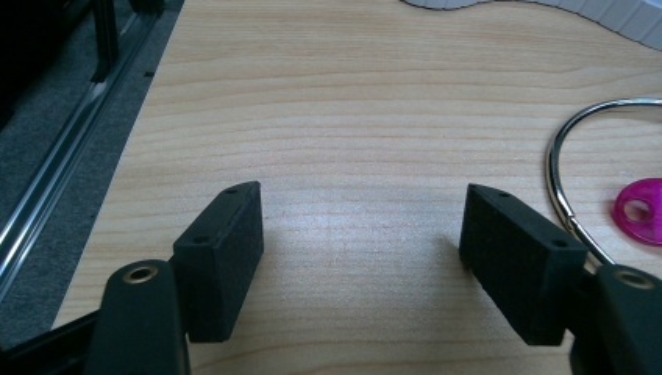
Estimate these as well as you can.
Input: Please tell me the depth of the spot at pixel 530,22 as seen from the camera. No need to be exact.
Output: From the lens, the spot at pixel 530,22 is about 166 mm away.
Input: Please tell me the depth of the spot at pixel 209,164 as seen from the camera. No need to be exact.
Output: From the lens, the spot at pixel 209,164 is about 121 mm away.
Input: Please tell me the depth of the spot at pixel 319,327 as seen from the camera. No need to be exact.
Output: From the lens, the spot at pixel 319,327 is about 96 mm away.
